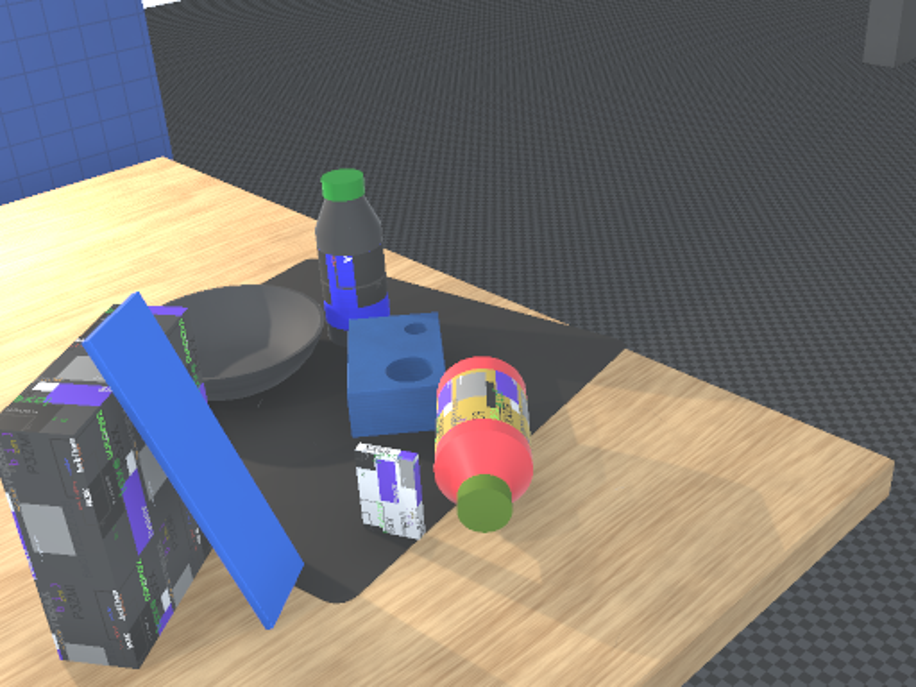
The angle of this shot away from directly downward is 61 degrees.
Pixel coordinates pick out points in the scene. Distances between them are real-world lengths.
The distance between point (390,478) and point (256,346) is 25.4 cm.
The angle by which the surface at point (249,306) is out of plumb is 34 degrees.
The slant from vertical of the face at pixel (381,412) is 0 degrees.
